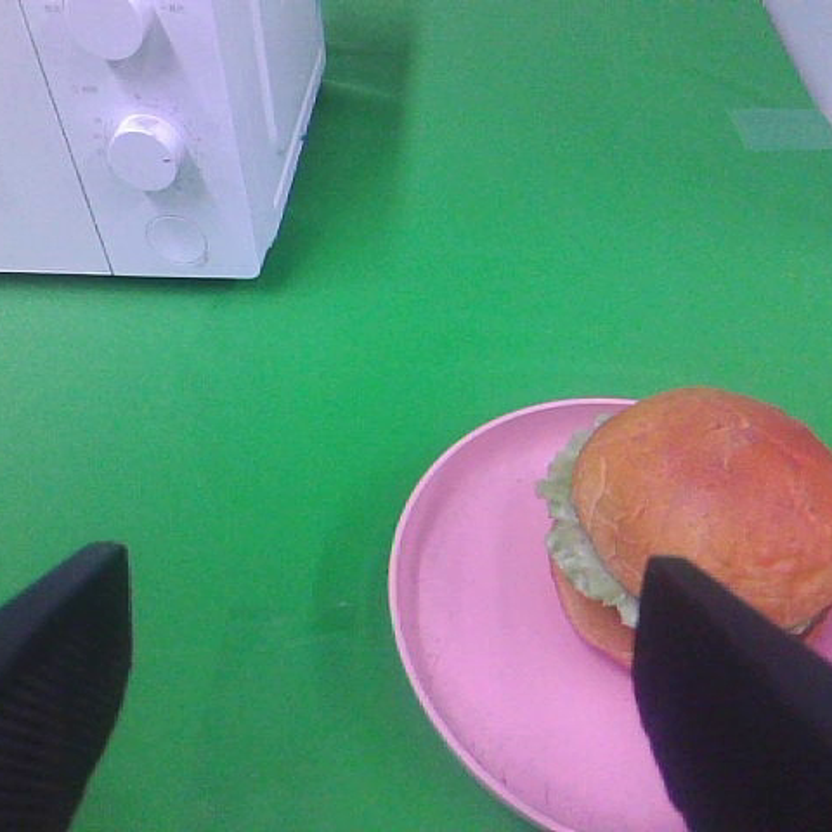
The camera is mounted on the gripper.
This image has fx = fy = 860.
Could you estimate how far the burger is from the gripper's fingertips in each direction? Please give signed x, y, z in m, where the axes are x right, y down, z forward.

(0.111, 0.010, 0.183)

